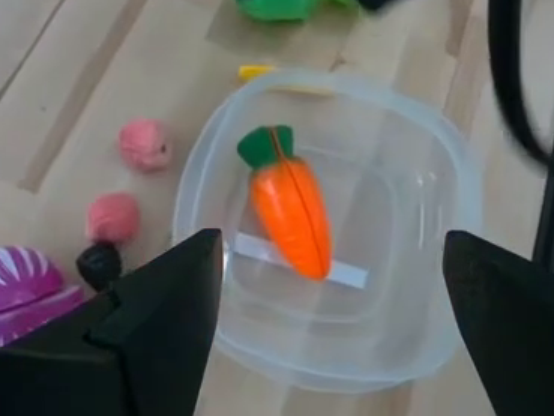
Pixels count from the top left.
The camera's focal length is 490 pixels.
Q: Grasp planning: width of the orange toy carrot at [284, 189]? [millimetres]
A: Approx. 37 millimetres
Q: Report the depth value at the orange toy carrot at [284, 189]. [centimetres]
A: Approx. 27.3 centimetres
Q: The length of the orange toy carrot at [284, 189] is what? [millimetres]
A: Approx. 95 millimetres
